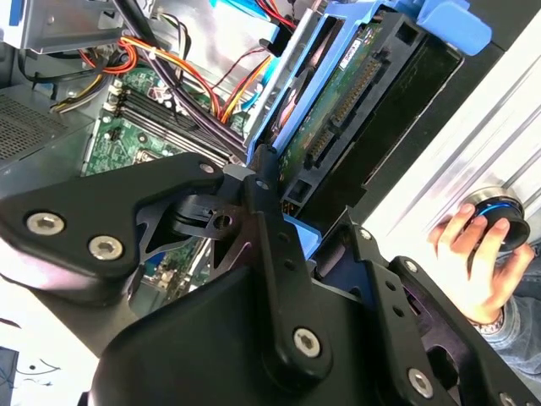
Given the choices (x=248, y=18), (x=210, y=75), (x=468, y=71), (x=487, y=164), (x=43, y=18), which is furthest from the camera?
(x=487, y=164)

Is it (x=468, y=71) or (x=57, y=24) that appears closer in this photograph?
(x=468, y=71)

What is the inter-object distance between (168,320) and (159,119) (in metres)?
0.34

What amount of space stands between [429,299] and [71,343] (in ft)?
0.32

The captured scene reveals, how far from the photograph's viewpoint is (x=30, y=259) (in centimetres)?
6.0

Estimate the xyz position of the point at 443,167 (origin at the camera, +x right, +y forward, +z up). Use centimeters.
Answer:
(20.7, 39.7, 3.9)

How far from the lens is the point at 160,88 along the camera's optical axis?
1.133 ft

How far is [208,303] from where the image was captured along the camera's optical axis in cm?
6.9

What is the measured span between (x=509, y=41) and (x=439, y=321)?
161mm

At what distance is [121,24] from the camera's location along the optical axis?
31.4cm

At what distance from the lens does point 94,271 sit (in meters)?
0.06

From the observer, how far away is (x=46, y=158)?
323mm

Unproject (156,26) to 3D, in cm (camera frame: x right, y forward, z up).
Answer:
(-11.5, 33.6, 17.7)

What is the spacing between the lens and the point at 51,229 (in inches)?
2.55

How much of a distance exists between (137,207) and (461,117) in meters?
0.39

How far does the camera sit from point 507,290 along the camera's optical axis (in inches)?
15.72

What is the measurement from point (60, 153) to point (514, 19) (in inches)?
15.38

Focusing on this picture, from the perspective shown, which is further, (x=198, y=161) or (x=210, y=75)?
(x=210, y=75)

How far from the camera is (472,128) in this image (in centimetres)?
37.1

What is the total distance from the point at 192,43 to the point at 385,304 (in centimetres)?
34.2

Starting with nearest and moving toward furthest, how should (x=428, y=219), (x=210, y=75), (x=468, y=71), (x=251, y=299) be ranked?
(x=251, y=299)
(x=468, y=71)
(x=210, y=75)
(x=428, y=219)

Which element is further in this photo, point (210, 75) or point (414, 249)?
point (414, 249)

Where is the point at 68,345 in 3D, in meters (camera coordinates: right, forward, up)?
(-0.037, 0.061, -0.027)
